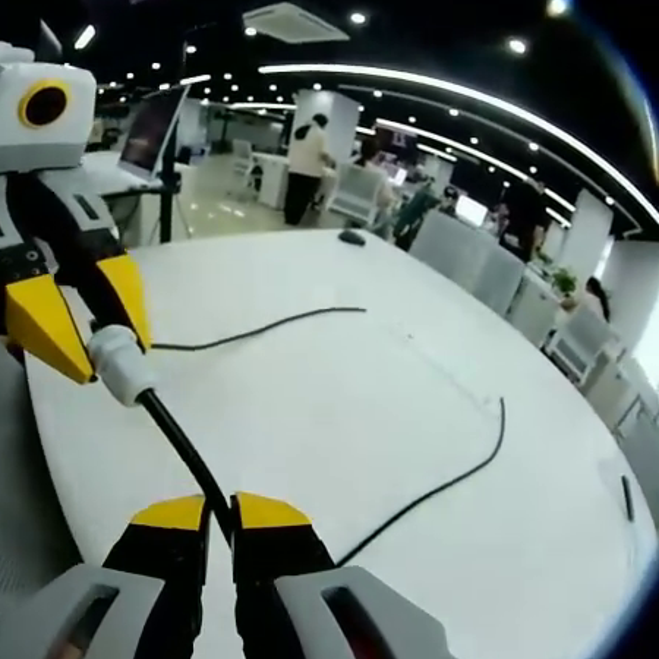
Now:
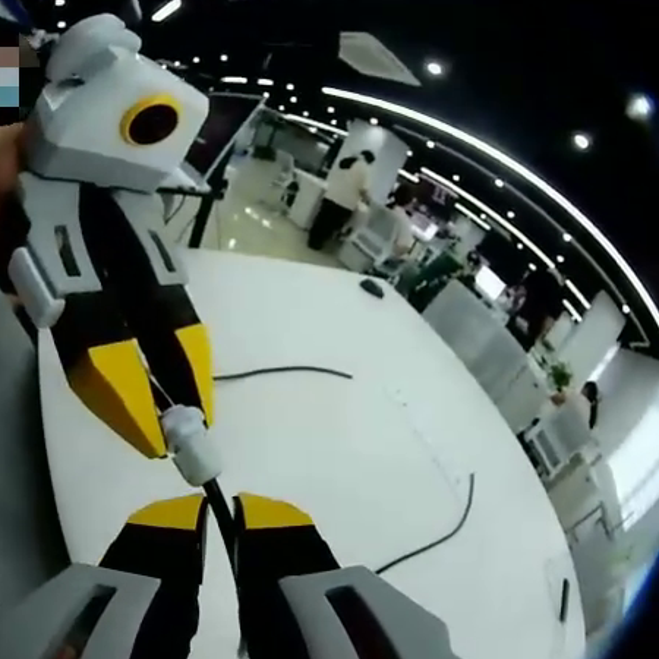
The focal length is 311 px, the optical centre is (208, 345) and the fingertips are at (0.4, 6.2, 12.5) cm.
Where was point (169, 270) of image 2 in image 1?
[92, 218]
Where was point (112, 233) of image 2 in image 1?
[38, 205]
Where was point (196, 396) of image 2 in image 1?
[126, 319]
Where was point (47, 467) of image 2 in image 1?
[50, 474]
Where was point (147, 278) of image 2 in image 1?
[72, 231]
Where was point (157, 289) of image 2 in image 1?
[81, 236]
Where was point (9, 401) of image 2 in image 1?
[5, 419]
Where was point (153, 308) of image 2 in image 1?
[80, 254]
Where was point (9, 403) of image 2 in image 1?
[5, 420]
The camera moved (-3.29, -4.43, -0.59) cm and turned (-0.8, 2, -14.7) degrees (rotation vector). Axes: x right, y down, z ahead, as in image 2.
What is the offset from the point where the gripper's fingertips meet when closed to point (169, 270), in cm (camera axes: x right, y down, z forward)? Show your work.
Match in image 1: (92, 218)
Lens distortion: too large to triangulate
Depth ≈ 14.6 cm
Right of the camera = (x − centre x) × depth / focal length = (169 − 208) × 14.6 / 311 = -1.8 cm
Down from the camera = (y − centre y) × depth / focal length = (270 − 345) × 14.6 / 311 = -3.5 cm
Offset = (right, down, depth) − fingertips = (-1.8, -3.5, 14.6) − (0.4, 6.2, 12.5) = (-2.2, -9.7, 2.1) cm
Would the fingertips close on that exact spot? no
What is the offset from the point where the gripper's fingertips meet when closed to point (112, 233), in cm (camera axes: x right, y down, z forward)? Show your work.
Match in image 1: (38, 205)
Lens distortion: too large to triangulate
Depth ≈ 14.2 cm
Right of the camera ≈ -4.8 cm
Down from the camera ≈ -5.6 cm
Offset = (right, down, depth) − fingertips = (-4.8, -5.6, 14.2) − (0.4, 6.2, 12.5) = (-5.2, -11.8, 1.7) cm
Would the fingertips close on that exact spot? no
